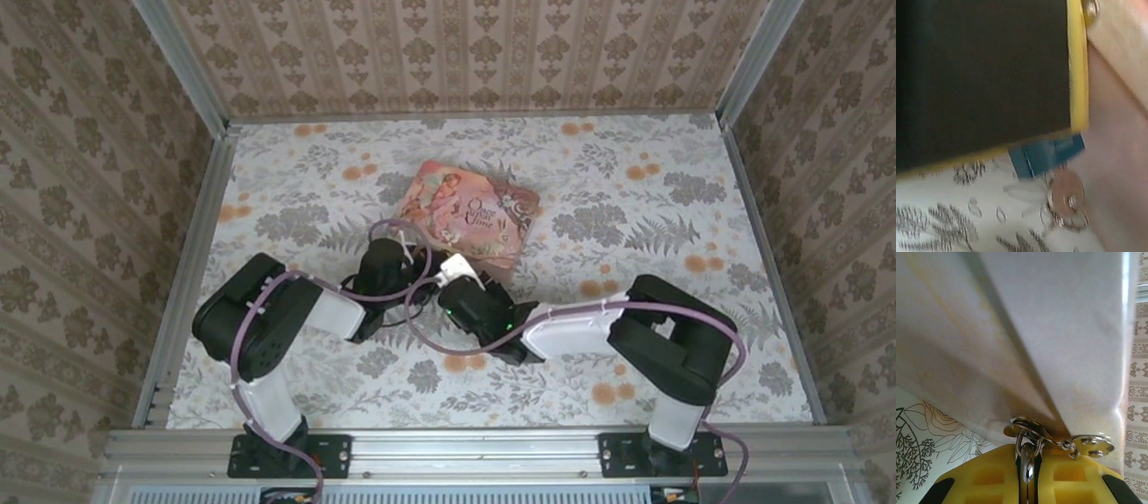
* **closer to camera (the silvery key at column 1067, row 196 vs pixel column 1011, row 168):** the silvery key at column 1067, row 196
* **depth reading for pixel column 1045, row 160:** 3.7 inches
* **distance from camera to pixel column 1074, row 126:** 2.6 inches
